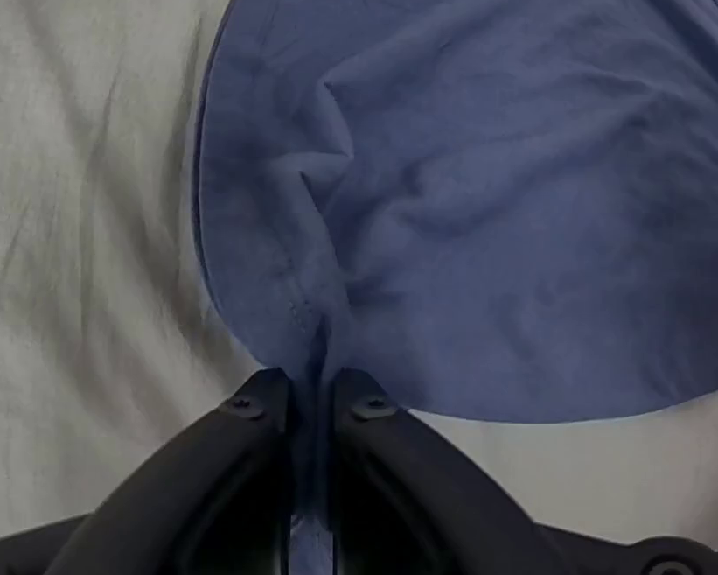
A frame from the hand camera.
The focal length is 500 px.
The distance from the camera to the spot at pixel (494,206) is 20.8 cm.
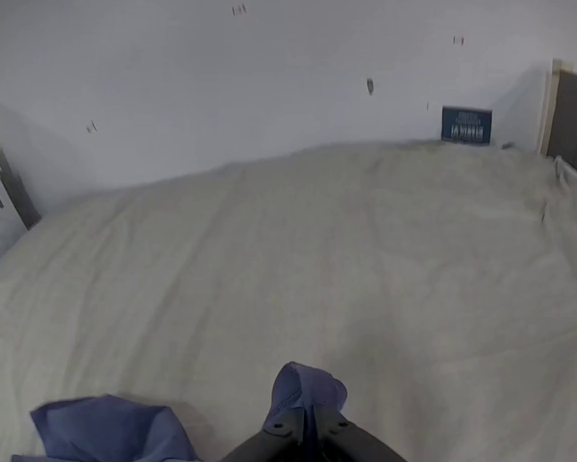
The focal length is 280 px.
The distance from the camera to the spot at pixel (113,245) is 56.7 cm.
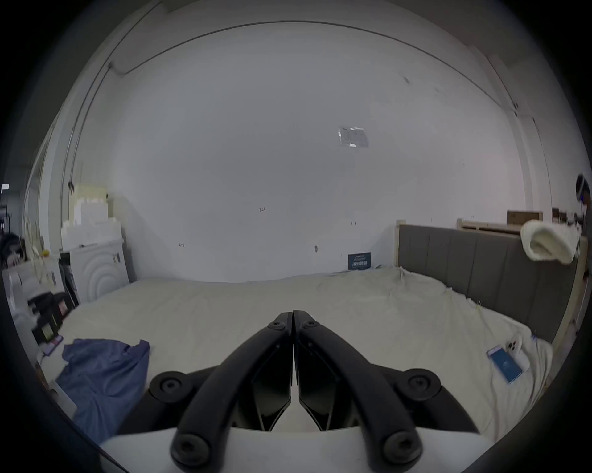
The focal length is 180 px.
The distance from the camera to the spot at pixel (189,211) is 108.7 cm.
